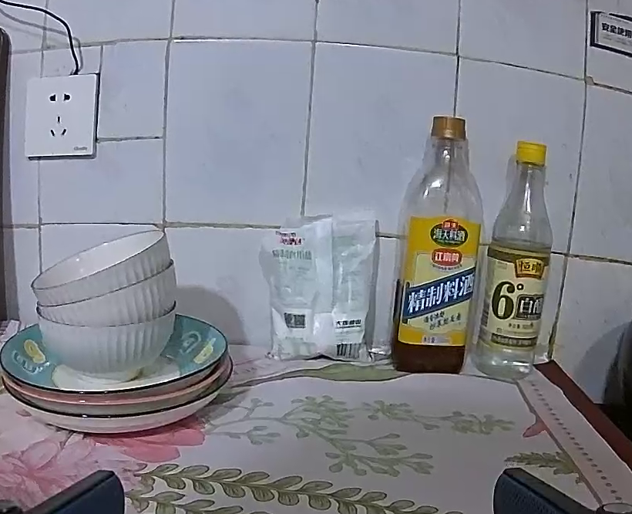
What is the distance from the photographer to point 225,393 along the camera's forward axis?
19.67 inches

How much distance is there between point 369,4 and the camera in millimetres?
570

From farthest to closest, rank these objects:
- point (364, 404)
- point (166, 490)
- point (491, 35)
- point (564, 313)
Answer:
1. point (564, 313)
2. point (491, 35)
3. point (364, 404)
4. point (166, 490)

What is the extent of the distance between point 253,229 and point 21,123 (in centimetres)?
29.9

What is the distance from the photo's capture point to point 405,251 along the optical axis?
57.5 centimetres

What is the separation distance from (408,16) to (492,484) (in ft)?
1.522

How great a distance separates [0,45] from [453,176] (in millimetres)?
517

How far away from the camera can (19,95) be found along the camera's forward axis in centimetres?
58.0

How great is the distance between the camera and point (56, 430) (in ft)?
1.331

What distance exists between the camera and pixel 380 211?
24.15 inches

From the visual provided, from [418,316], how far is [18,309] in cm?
46.7

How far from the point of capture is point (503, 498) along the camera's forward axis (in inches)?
4.65

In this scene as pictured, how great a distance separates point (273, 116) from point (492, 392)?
14.12 inches

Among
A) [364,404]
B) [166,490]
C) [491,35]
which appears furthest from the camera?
[491,35]

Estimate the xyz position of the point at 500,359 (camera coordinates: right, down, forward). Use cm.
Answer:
(19.5, 10.4, 57.8)

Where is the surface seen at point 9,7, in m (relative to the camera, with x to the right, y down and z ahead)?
(-0.350, -0.306, 0.559)

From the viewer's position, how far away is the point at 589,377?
2.122 ft

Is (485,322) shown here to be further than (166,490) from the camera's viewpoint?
Yes

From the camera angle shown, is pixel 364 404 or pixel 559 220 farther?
pixel 559 220

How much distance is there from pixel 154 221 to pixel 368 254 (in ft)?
0.769

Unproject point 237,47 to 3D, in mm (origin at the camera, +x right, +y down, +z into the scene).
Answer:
(-81, -224, 578)

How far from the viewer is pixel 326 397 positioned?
1.663 ft
